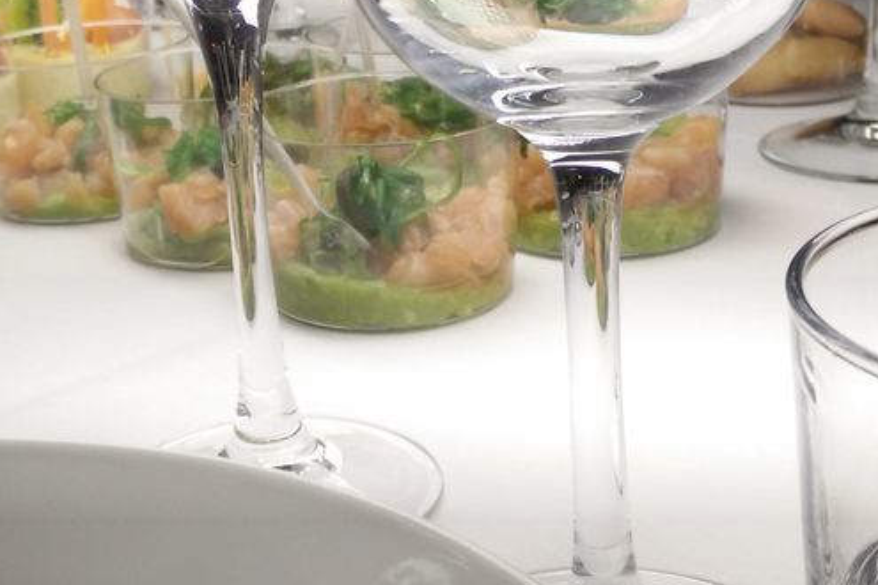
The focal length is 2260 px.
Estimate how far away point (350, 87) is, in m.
0.62
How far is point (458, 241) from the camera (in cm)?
55.7
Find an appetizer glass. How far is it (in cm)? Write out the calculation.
Position in the image: (389, 204)
Edge pixels: (321, 77), (451, 323)
Span in the image = √((451 − 321)² + (323 − 77)²) = 278 px
Physical span ≈ 6.9 cm
Depth = focal length × physical span ÷ span in the image = 2260 × 6.9 ÷ 278 = 56.1 cm
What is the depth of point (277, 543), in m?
0.37
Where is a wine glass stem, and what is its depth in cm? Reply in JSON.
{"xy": [598, 401], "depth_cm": 40.5}
